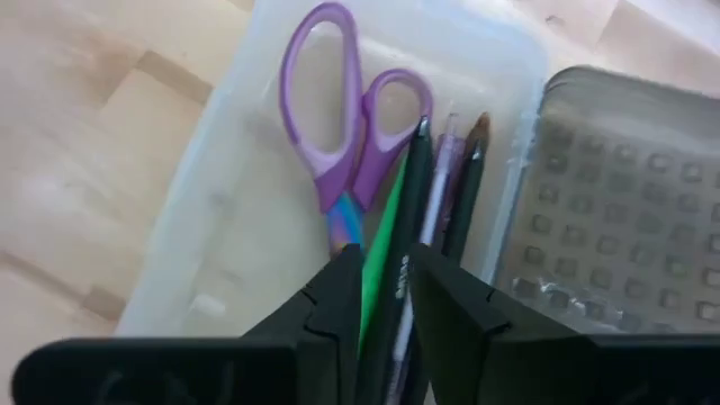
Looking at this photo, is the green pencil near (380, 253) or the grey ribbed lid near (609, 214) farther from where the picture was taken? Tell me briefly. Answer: The grey ribbed lid, I'd say.
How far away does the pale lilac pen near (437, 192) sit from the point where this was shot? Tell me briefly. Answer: 17.4 cm or so.
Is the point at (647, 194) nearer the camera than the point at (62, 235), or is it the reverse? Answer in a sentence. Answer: That would be the point at (62, 235).
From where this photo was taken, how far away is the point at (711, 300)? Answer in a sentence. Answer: That's 18.2 cm.
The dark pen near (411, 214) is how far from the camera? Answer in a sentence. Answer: Its depth is about 16.4 cm.
